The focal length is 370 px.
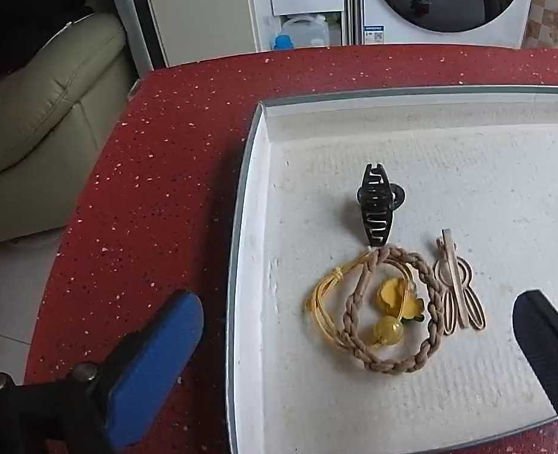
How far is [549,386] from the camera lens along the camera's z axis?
0.072 m

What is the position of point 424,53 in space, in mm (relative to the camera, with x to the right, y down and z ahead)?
(141, -174, 323)

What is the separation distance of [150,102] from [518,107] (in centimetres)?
33.4

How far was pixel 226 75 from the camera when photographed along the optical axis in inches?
13.67

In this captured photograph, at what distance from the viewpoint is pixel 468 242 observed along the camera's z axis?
0.185 meters

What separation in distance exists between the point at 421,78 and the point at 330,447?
29.9 cm

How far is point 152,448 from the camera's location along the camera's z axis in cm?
15.6

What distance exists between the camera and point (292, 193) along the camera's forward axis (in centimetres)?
23.2

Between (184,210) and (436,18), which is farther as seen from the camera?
(436,18)

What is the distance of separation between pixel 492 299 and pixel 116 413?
0.170m

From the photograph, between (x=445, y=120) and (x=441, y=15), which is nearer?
(x=445, y=120)

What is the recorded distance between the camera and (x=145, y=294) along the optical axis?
0.212 metres

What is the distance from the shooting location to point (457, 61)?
307 millimetres

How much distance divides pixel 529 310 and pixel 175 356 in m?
0.102

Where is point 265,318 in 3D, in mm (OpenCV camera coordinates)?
(-8, 46, 186)

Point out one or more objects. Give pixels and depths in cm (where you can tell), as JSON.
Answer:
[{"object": "beige hair clip", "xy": [459, 287], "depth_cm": 16.8}, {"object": "cream sofa", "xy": [23, 112]}, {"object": "red speckled table", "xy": [144, 197], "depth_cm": 26.2}, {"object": "grey tray", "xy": [241, 257], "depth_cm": 18.1}]

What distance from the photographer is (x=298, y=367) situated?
0.167 meters

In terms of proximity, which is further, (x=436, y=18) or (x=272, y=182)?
(x=436, y=18)
